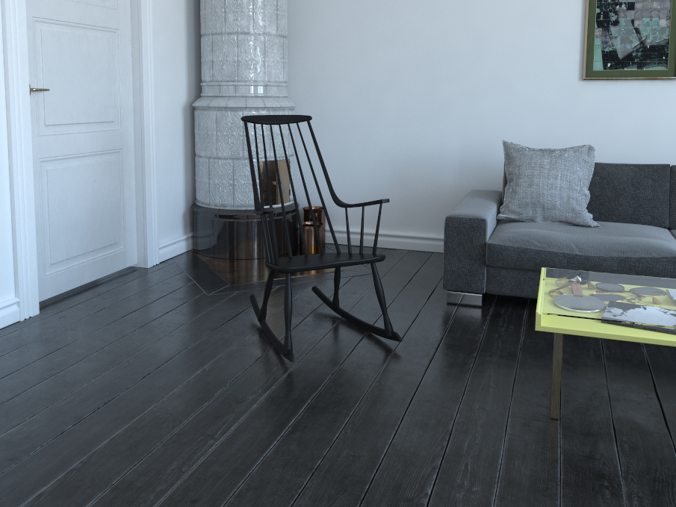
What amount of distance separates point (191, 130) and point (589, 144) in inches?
107

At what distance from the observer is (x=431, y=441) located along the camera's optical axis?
7.30ft

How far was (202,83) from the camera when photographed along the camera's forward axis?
4404mm

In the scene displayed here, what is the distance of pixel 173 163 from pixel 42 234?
1.18m

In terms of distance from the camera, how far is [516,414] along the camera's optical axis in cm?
240

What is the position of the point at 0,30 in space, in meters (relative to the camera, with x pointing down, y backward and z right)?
(-1.03, -2.96, -1.57)

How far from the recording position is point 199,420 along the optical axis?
92.8 inches

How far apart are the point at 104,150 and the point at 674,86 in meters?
3.50

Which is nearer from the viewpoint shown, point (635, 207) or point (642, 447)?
point (642, 447)

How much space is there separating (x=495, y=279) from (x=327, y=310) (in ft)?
2.91

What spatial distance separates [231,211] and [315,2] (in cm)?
164

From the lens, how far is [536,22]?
4.15 metres

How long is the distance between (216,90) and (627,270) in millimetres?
2742

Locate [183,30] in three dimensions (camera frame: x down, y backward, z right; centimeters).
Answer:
(-152, -436, -106)

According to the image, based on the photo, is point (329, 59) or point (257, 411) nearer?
point (257, 411)

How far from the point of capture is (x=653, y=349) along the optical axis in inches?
118

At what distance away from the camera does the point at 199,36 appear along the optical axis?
456cm

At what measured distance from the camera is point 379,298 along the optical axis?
3006 mm

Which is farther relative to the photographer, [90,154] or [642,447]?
[90,154]

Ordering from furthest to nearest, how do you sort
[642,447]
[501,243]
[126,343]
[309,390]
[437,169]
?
1. [437,169]
2. [501,243]
3. [126,343]
4. [309,390]
5. [642,447]

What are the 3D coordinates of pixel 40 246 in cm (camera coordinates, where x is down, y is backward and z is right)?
(-4, -346, -155)

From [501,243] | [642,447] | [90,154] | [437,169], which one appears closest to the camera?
[642,447]

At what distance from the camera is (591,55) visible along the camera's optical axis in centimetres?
408
